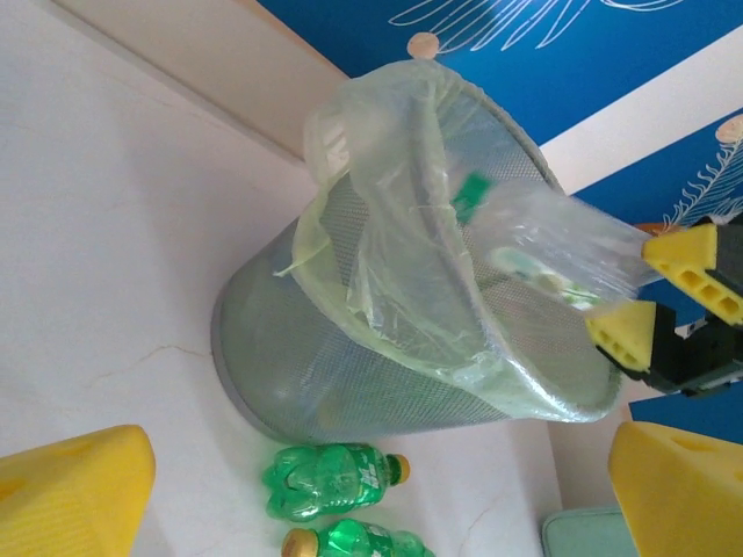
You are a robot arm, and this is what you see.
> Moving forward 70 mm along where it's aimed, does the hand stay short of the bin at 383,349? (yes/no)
yes
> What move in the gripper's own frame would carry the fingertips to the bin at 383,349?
right by 4 mm; down by 85 mm; forward by 159 mm
